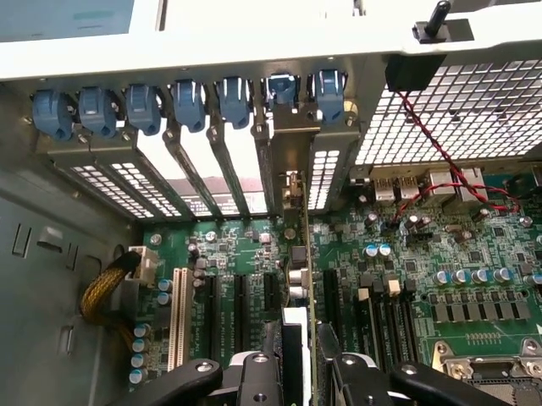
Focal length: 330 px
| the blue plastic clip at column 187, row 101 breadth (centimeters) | 1.3 |
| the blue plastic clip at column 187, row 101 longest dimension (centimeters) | 2.2 |
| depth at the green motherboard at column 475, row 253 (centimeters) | 23.2 |
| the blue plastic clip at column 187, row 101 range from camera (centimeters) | 14.0 |
